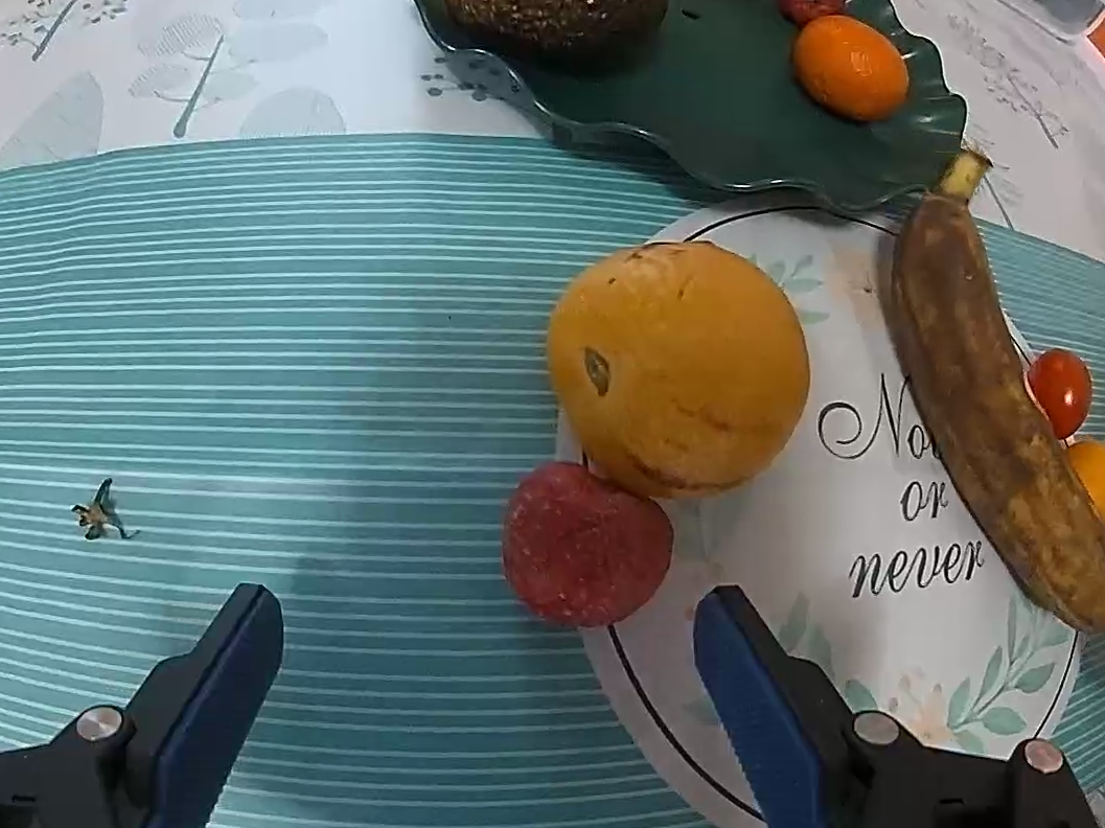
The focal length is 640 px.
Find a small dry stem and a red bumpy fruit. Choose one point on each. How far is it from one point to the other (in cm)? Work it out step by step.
Small dry stem: pixel (101, 519), depth ~ 13.5 cm
Red bumpy fruit: pixel (582, 544), depth ~ 11.2 cm
Difference in the image plane ~ 10.9 cm
Depth difference = 13.5 - 11.2 = 2.3 cm
Straight-line distance = sqrt(difference in the image plane**2 + depth difference**2) = sqrt(10.9**2 + 2.3**2) = 11.1 cm
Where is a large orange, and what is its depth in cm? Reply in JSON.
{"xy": [678, 383], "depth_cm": 10.7}
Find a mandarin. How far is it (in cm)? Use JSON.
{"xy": [849, 65], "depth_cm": 17.6}
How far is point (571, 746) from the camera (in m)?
0.124
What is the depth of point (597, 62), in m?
0.182
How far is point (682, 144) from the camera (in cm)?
17.8
